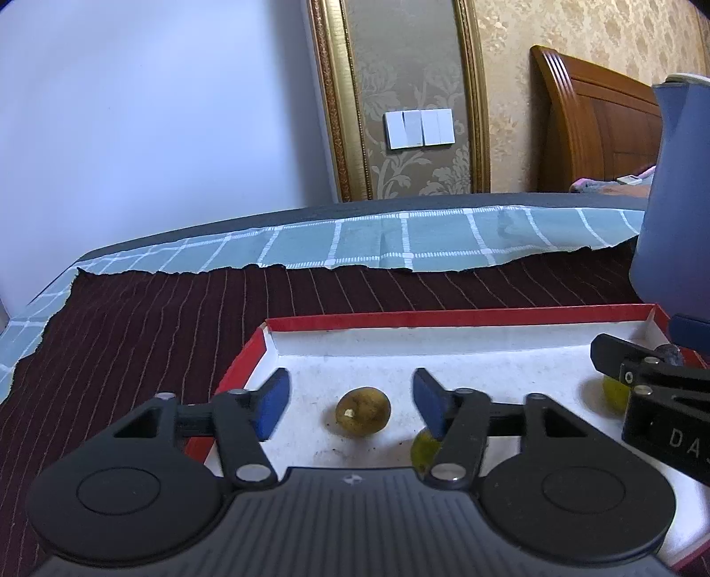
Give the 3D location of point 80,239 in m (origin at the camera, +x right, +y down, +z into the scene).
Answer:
(-0.788, -0.160, 0.721)

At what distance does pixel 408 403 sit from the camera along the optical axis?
19.8cm

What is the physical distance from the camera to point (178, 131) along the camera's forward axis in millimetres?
666

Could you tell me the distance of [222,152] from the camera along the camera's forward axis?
0.72 meters

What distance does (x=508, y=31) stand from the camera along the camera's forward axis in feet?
2.08

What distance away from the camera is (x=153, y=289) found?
1.249ft

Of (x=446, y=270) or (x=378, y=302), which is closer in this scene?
(x=378, y=302)

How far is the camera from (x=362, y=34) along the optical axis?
56.8cm

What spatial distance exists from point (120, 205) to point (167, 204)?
0.15 meters

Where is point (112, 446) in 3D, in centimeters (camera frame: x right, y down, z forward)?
(-5.7, 3.6, 5.7)

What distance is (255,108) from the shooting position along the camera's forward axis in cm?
68.5

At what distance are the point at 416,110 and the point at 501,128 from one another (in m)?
0.30

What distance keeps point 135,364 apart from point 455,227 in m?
0.40

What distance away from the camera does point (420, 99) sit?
669 mm

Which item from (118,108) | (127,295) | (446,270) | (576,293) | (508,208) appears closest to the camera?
(576,293)

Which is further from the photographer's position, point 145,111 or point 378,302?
point 145,111

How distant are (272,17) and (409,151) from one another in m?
0.48

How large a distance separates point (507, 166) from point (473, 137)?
0.599 ft

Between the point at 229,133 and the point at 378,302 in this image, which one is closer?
the point at 378,302

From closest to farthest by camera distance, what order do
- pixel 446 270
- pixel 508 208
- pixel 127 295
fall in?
pixel 446 270, pixel 127 295, pixel 508 208

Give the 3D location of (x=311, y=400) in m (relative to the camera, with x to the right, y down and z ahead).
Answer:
(-0.026, 0.069, 0.209)

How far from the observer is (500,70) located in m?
0.70

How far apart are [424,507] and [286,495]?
2.6 cm
